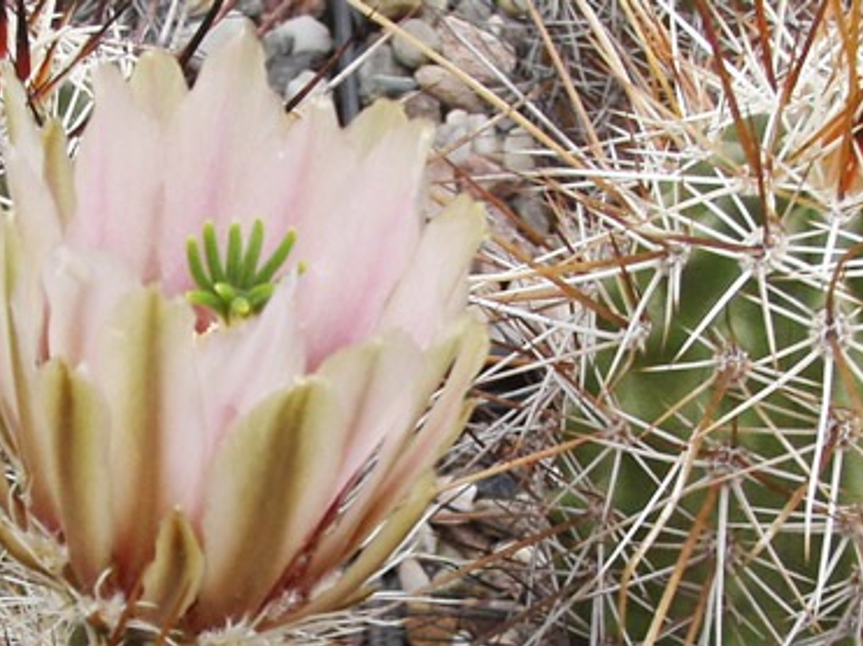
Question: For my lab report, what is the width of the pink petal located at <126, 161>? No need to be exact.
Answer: 0.01m

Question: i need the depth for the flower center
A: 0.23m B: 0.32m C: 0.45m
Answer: A

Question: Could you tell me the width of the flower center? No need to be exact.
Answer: 0.01m

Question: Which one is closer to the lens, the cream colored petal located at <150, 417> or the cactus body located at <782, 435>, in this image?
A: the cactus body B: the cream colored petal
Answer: B

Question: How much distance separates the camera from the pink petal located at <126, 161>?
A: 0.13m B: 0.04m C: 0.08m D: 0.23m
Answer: D

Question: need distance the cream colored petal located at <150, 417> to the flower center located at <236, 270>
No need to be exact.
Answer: 0.02m

